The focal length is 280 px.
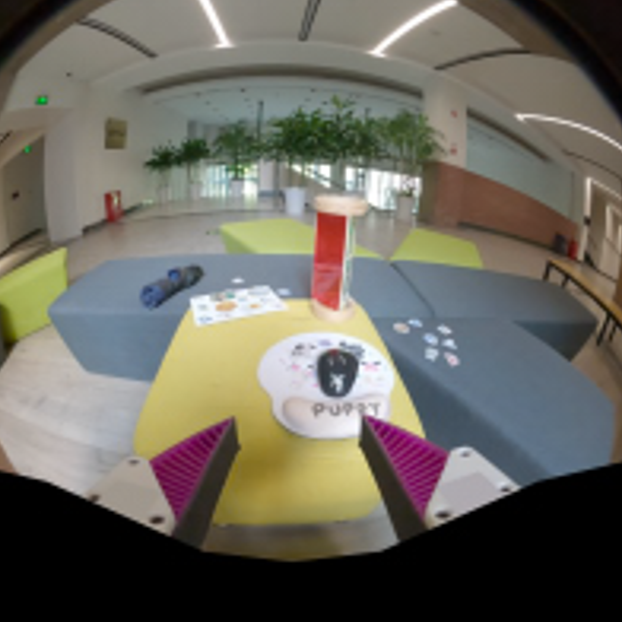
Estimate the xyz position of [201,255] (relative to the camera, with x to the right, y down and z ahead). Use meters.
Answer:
(-0.444, -0.228, 1.058)

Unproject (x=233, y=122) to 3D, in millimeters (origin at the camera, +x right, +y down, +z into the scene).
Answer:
(-1863, -4752, 5577)

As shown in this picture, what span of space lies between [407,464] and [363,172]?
5.306 meters

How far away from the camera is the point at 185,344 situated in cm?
48.9

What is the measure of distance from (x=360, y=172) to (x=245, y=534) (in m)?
5.284

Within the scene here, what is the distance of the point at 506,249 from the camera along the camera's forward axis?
3.586 m

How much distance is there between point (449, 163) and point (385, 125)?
1324mm

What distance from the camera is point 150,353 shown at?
0.789 m

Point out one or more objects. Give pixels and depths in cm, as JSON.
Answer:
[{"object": "grey tabletop", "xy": [112, 322], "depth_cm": 68.9}, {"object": "yellow tabletop", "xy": [242, 376], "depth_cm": 42.8}, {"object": "white sheet", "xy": [242, 306], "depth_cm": 62.2}, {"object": "black computer mouse", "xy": [334, 366], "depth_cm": 40.4}]

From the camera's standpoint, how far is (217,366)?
44.3 centimetres

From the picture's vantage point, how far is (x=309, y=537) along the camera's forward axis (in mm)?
492

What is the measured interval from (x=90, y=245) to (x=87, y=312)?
3217 millimetres

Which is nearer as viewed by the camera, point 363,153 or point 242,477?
point 242,477

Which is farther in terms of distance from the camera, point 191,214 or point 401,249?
point 191,214

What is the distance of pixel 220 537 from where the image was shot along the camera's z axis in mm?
466

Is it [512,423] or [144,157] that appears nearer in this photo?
[512,423]

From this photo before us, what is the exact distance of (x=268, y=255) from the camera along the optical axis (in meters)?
1.079

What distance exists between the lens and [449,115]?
3451 millimetres
